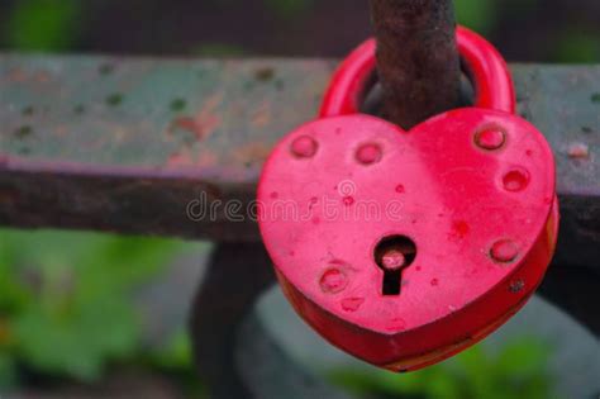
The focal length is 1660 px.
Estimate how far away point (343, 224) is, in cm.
37.8
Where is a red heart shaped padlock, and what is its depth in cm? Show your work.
Pixel: (410, 228)
Edges: (266, 246), (557, 208)
Size in pixels = sqrt((557 - 266)^2 + (246 - 208)^2) = 293 px
Actual size ≈ 6.6 cm
Depth = focal length * actual size / size in pixels = 1660 * 6.6 / 293 = 37.4 cm
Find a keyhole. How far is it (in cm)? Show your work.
Pixel: (394, 261)
Edges: (387, 295), (399, 236)
Size in pixels = sqrt((399 - 387)^2 + (295 - 236)^2) = 60 px
Actual size ≈ 1.4 cm
Depth = focal length * actual size / size in pixels = 1660 * 1.4 / 60 = 38.7 cm
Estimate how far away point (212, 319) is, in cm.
49.5
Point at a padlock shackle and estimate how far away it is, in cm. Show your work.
Pixel: (471, 57)
Edges: (329, 85), (509, 72)
Size in pixels = sqrt((509 - 329)^2 + (85 - 72)^2) = 180 px
Actual size ≈ 4.5 cm
Depth = focal length * actual size / size in pixels = 1660 * 4.5 / 180 = 41.5 cm
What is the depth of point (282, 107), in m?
0.466
